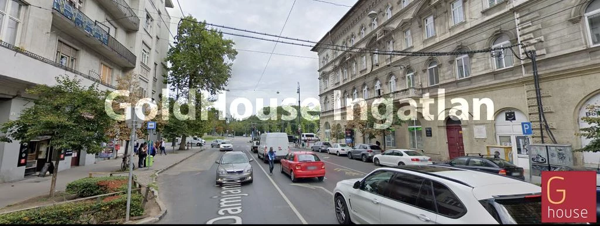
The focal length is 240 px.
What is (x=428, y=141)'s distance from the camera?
2058 cm

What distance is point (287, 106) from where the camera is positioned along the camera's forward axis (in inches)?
1907

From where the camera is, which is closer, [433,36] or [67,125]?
[67,125]

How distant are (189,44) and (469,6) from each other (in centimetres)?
2893

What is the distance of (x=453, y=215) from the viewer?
10.2 feet

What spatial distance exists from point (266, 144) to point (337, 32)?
2429 cm

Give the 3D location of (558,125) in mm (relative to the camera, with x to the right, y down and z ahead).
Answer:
(13796, 672, 12625)

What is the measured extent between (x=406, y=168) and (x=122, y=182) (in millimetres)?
8936

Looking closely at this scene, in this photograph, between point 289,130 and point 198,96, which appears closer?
point 198,96

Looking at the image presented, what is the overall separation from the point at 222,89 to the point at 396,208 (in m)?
32.2

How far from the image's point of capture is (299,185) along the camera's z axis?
9812 millimetres

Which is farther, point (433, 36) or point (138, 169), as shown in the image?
point (433, 36)

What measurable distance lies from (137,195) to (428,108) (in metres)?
20.9

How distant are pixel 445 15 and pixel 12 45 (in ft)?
83.6

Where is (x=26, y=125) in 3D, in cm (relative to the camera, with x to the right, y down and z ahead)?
(-829, 36, 716)

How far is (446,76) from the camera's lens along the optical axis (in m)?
18.9

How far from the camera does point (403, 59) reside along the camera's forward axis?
75.6 feet

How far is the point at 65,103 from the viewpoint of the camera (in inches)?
295

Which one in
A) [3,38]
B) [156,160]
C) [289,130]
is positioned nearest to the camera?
[3,38]

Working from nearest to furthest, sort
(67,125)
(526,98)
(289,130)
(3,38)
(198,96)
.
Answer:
(67,125), (3,38), (526,98), (198,96), (289,130)

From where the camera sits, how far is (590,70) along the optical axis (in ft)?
38.1

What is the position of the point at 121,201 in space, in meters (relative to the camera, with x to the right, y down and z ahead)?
(-4.47, 2.21, 5.93)

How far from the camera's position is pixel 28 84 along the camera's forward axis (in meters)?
9.97
